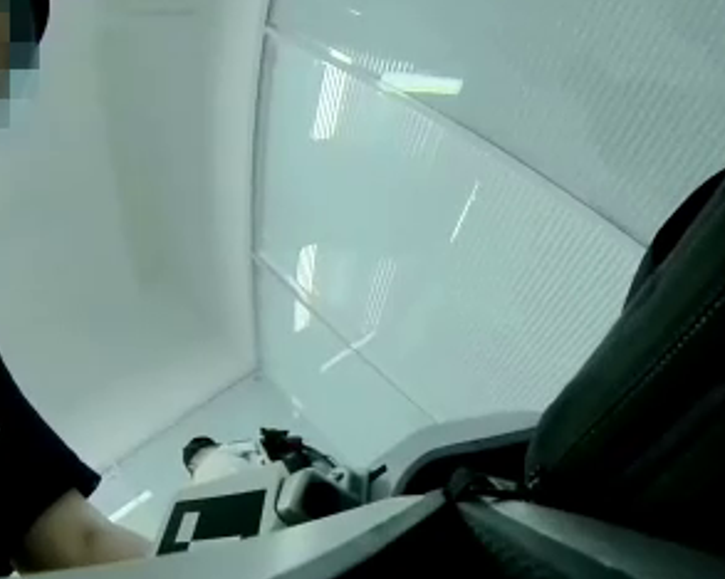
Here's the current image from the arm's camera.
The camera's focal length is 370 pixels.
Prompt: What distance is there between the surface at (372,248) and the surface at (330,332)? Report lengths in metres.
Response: It's about 0.67 m.

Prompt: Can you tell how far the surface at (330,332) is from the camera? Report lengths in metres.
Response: Approximately 2.01 m.

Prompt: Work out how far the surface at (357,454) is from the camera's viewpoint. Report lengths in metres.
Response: The surface at (357,454) sits about 2.49 m away.

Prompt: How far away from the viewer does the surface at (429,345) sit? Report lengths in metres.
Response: About 1.50 m from the camera.

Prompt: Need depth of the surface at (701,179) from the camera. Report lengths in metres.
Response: Approximately 0.61 m.

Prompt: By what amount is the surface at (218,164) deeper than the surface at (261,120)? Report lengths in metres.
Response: About 0.43 m.

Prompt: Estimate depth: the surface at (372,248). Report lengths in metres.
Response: Somewhere near 1.51 m.

